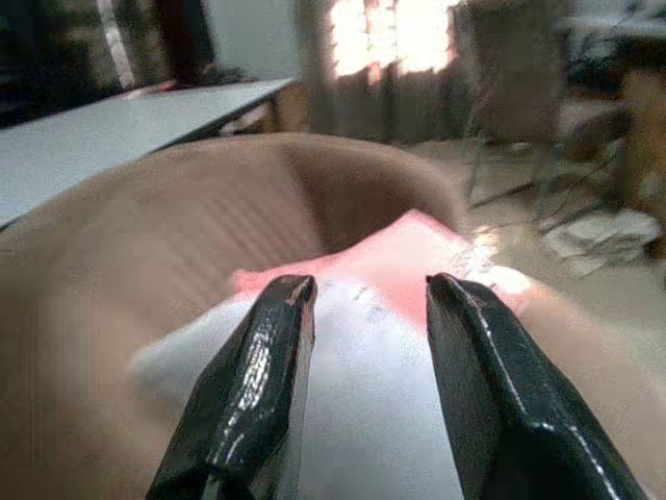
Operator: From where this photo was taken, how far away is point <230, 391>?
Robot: 6.1 centimeters
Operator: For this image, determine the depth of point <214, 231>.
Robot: 60.8 centimeters
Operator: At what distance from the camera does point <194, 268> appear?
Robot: 55.3 centimeters
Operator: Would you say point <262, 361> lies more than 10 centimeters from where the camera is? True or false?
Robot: False
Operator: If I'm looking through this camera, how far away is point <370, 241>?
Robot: 63.4 centimeters
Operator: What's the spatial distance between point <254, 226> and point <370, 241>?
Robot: 18.2 centimeters
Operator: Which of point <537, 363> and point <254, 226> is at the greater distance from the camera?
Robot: Point <254, 226>
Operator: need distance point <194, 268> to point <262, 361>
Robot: 51.7 centimeters
